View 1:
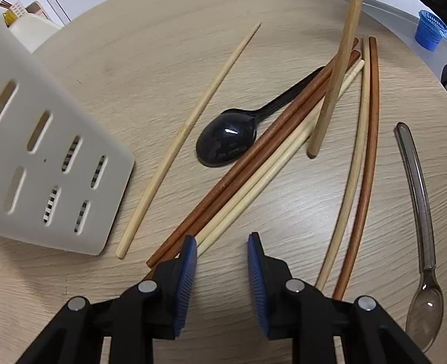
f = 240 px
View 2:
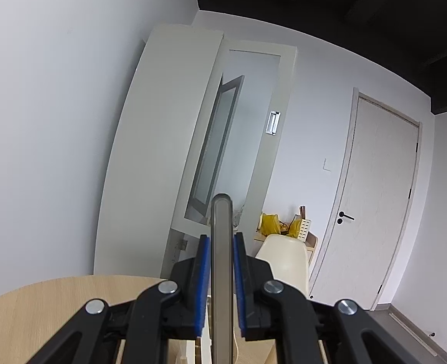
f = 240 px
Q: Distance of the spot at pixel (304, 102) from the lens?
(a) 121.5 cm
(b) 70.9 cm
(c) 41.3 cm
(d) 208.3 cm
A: d
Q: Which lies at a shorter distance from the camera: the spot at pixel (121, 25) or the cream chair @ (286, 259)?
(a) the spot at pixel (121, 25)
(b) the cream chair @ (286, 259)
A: a
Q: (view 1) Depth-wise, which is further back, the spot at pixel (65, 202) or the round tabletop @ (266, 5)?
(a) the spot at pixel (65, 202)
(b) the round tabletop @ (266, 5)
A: b
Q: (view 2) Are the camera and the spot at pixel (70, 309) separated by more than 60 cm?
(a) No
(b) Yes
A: a
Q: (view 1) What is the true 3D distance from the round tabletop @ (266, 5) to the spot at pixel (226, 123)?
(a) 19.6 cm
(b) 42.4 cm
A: a
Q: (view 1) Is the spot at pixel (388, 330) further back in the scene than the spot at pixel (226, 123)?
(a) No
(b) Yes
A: a
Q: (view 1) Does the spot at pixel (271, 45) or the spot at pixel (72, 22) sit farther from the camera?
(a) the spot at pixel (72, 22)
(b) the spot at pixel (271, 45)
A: a
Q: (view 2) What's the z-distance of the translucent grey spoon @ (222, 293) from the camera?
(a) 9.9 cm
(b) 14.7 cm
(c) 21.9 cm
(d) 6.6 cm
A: a
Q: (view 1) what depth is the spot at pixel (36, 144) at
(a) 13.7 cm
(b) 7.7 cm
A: b
